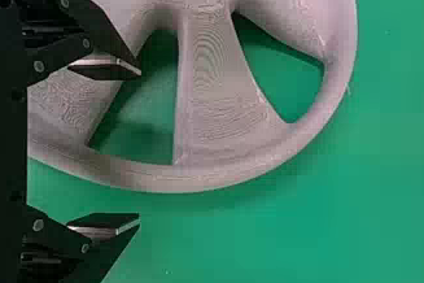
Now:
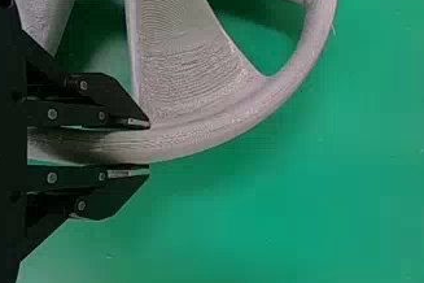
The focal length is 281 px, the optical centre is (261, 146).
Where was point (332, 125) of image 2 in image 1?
[362, 132]
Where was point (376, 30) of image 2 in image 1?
[395, 36]
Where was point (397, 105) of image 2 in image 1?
[423, 108]
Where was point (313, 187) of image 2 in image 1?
[348, 194]
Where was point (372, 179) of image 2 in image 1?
[406, 183]
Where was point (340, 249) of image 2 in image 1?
[381, 256]
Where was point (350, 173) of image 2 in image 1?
[384, 178]
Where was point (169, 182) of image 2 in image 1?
[210, 198]
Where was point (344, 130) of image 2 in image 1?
[373, 136]
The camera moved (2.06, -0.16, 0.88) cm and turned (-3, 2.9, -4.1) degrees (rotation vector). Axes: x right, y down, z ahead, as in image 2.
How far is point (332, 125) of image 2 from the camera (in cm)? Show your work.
Same point in image 1: (362, 132)
Lens distortion: small
With the camera's turn undone = (362, 132) rotated by (3, -2.9, 4.1) degrees = (348, 124)
Shift in x = 348 − 332 = 16 px
Pixels from centre = 348 − 261 = 87 px
Depth = (focal length × move right − pixels from centre × move ahead) ÷ shift = (281 × 2.06 − 87 × 0.88) ÷ 16 = (578.86 − 76.56) ÷ 16 = 502.3 ÷ 16 = 31.4 cm
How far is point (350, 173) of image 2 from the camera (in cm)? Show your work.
Same point in image 1: (384, 178)
Lens distortion: small
With the camera's turn undone = (384, 178) rotated by (3, -2.9, 4.1) degrees = (365, 171)
Shift in x = 365 − 350 = 15 px
Pixels from centre = 365 − 261 = 104 px
Depth = (focal length × move right − pixels from centre × move ahead) ÷ shift = (281 × 2.06 − 104 × 0.88) ÷ 15 = (578.86 − 91.52) ÷ 15 = 487.34 ÷ 15 = 32.5 cm
